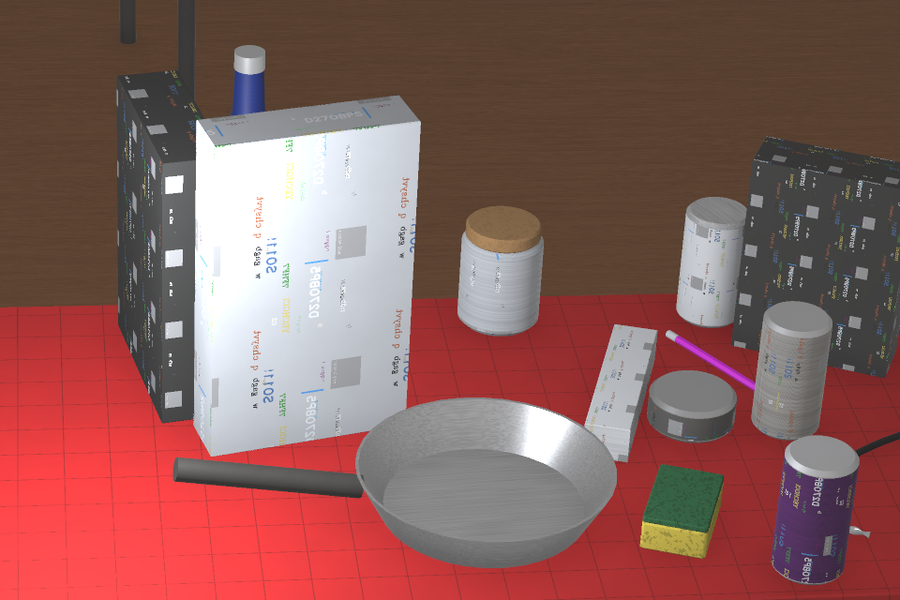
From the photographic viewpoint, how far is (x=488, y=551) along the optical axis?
8.432 feet

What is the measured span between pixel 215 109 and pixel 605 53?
71.8 cm

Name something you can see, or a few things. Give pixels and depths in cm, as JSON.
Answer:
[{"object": "sponge", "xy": [682, 511], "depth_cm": 263.0}, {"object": "box", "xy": [622, 388], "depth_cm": 280.5}]

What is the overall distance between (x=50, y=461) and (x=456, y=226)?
72.53 inches

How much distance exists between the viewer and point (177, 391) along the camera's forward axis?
2764 mm

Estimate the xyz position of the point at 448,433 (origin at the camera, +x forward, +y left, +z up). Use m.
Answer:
(2.753, 0.001, -0.126)

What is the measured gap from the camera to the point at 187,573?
8.425ft

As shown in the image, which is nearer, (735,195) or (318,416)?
(318,416)

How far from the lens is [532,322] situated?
2956 mm

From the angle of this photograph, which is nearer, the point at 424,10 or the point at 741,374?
the point at 741,374

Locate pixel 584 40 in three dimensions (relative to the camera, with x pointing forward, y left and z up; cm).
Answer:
(510.8, -23.6, 45.5)

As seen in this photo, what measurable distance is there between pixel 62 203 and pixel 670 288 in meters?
0.948

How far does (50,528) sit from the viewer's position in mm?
2617

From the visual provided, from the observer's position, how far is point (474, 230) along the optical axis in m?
2.910

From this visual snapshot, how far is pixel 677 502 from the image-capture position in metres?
2.641

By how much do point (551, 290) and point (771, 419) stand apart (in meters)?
1.552

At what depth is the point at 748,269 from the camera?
2.910 meters

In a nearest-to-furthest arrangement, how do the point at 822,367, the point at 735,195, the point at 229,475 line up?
the point at 229,475 → the point at 822,367 → the point at 735,195
